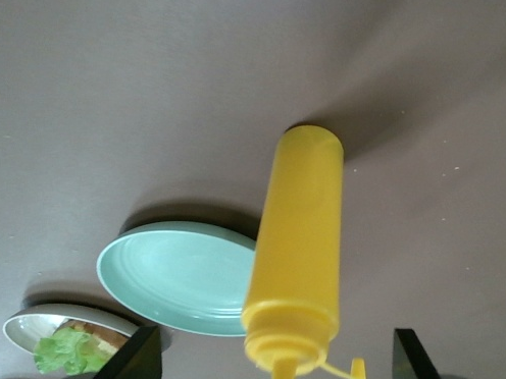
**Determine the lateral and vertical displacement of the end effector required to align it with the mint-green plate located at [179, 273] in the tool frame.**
Left by 4.7 inches / down by 2.0 inches

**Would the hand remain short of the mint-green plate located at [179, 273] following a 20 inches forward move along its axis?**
No

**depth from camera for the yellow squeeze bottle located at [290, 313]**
Approx. 6.6 inches

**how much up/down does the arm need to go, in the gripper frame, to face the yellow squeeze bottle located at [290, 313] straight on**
Up by 0.3 inches

